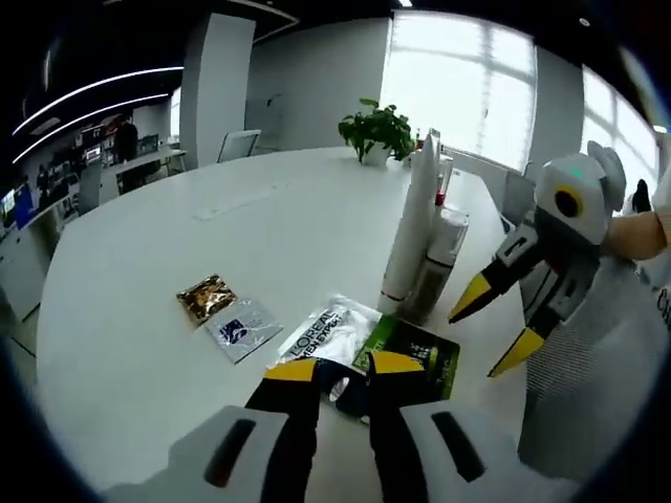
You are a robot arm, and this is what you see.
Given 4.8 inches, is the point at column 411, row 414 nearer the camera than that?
yep
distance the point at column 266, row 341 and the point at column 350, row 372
Around 3.2 inches.
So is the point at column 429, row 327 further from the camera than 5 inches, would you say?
yep
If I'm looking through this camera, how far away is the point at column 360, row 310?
It's roughly 9.1 inches from the lens.
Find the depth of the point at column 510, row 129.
About 60.4 inches from the camera.
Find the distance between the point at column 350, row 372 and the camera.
That's 6.5 inches.
